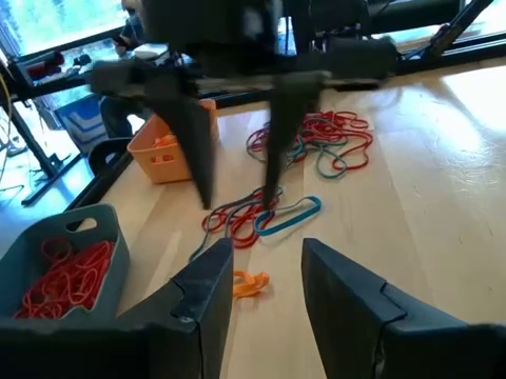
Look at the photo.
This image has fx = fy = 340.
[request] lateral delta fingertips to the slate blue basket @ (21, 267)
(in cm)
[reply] Left 21.8 cm.
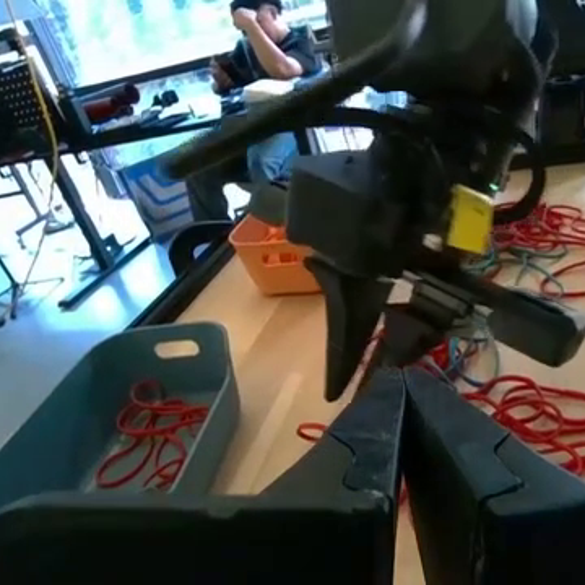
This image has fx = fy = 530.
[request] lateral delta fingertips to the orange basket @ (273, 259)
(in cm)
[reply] Left 8.2 cm.
